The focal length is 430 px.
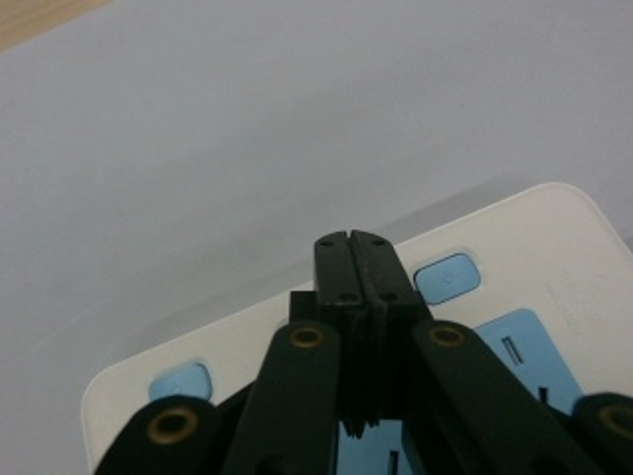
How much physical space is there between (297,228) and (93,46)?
0.156 m

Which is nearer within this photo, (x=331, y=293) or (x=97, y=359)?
(x=331, y=293)

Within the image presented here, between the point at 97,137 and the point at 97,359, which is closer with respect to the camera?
the point at 97,359

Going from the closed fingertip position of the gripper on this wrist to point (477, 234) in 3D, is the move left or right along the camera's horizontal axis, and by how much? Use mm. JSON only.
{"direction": "right", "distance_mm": 39}

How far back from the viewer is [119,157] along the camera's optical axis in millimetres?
196

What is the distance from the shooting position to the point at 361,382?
0.080 meters

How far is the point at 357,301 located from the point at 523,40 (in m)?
0.167

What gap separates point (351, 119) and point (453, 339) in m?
0.132

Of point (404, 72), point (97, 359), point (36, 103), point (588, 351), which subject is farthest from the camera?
point (36, 103)

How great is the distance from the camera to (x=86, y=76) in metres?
0.217

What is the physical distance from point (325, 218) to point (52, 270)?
0.117 metres

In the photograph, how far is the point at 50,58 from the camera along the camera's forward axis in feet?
0.741

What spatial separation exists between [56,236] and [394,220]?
0.475 ft

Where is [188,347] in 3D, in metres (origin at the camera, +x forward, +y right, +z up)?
(0.129, -0.038, -0.033)

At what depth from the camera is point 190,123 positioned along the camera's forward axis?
0.646 ft

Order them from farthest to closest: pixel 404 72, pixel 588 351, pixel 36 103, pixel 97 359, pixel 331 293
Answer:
pixel 36 103 > pixel 404 72 > pixel 97 359 > pixel 588 351 > pixel 331 293

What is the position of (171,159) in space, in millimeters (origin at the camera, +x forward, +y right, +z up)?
(191, -65, 35)

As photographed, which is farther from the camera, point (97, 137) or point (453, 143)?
point (97, 137)

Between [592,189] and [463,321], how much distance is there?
84mm

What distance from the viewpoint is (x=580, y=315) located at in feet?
0.381

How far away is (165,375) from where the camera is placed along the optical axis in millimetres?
125

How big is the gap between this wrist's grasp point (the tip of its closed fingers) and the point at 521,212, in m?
0.057

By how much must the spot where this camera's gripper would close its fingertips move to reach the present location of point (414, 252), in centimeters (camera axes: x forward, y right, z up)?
(1.6, 2.0, 0.3)

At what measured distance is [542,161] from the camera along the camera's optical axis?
0.166 metres

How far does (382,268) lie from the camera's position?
0.298 ft

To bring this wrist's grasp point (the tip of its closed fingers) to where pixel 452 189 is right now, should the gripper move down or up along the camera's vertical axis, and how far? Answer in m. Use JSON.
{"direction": "up", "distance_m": 0.026}

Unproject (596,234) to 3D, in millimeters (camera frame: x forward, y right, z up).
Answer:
(124, 81, 1)
